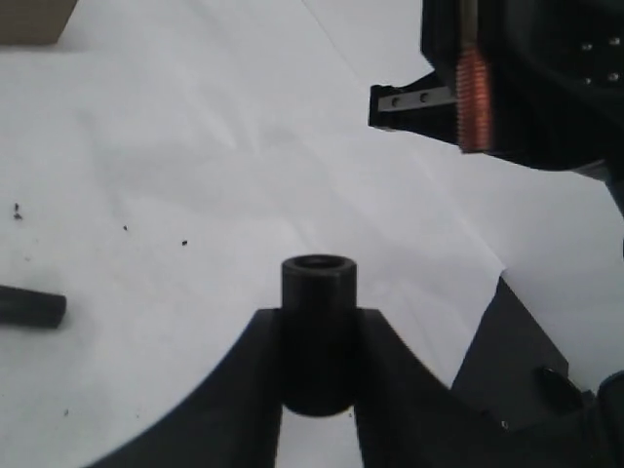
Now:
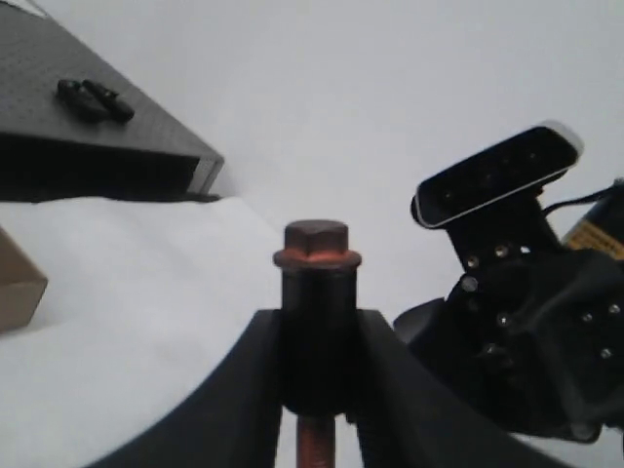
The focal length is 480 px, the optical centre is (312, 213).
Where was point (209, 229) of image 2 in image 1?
out of view
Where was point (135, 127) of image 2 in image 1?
out of view
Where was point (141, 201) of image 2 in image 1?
out of view
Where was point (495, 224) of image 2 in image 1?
moved
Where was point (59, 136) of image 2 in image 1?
out of view
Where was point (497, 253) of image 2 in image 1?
moved
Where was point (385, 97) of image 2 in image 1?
out of view
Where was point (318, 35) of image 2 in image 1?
out of view
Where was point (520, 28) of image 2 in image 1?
out of view
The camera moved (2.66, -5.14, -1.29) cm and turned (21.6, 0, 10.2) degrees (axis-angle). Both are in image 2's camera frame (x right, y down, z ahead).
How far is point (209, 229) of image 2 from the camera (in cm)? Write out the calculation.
Same point in image 1: out of view, so can't triangulate
Estimated depth ≈ 71.4 cm
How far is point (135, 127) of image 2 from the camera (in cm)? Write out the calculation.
Same point in image 1: out of view, so can't triangulate
Estimated depth ≈ 76.0 cm
